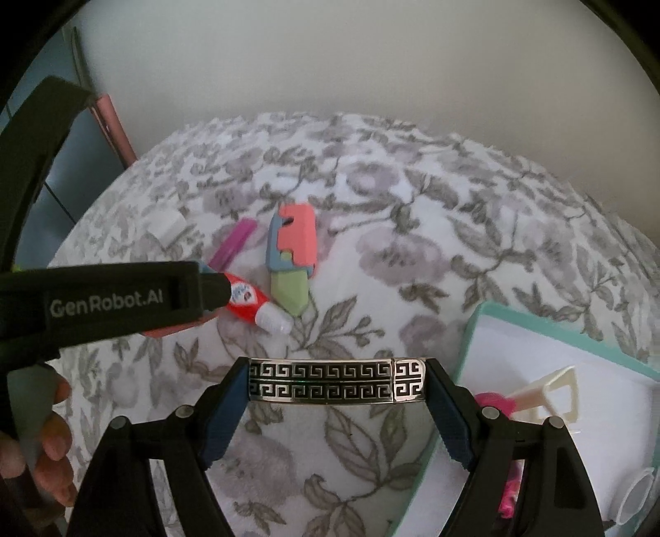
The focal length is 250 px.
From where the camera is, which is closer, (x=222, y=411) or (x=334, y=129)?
(x=222, y=411)

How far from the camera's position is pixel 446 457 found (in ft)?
0.39

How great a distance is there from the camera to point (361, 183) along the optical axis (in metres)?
0.24

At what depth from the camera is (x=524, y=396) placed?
4.07 inches

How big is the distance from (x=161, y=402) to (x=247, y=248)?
0.16 m

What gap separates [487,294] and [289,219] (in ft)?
0.58

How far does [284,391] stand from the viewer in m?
0.10

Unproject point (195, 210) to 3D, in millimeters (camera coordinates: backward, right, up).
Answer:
(-270, -172, 100)

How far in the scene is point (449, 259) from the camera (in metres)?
0.19

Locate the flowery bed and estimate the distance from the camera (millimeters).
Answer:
(413, 248), 203 millimeters

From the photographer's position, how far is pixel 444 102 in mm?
298

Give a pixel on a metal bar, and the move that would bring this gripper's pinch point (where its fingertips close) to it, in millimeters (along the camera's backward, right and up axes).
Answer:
(336, 382), offset (29, 0, -1)

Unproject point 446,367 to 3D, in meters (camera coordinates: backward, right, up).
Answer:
(-0.152, 0.074, -0.050)

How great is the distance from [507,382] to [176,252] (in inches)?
13.04

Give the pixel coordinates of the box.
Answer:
[557, 331]

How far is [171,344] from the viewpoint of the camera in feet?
0.60

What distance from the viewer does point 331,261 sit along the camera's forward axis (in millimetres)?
207

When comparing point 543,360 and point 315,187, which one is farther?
point 315,187

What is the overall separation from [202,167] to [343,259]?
1.060 feet

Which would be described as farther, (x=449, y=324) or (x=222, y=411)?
(x=449, y=324)
